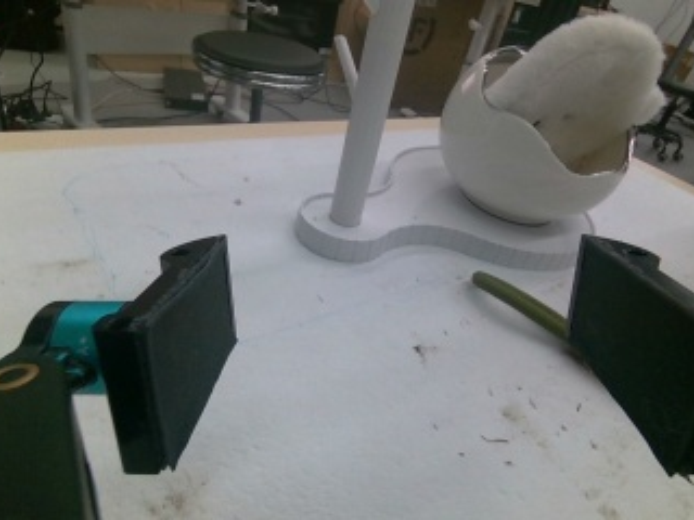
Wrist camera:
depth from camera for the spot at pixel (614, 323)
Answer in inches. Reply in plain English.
In this image, the depth of the spot at pixel (614, 323) is roughly 3.5 inches.
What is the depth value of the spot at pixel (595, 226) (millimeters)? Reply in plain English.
The spot at pixel (595, 226) lies at roughly 368 millimeters from the camera.
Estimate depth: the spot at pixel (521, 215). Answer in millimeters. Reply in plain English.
The spot at pixel (521, 215) is at a depth of 324 millimeters.
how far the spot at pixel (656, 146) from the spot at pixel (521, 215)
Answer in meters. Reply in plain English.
In the real scene, the spot at pixel (656, 146) and the spot at pixel (521, 215) are separated by 3.565 meters, point to point.
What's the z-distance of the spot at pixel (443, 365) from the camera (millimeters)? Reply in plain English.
Relative to the camera, the spot at pixel (443, 365) sits at a depth of 228 millimeters.
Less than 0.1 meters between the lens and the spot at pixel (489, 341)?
no
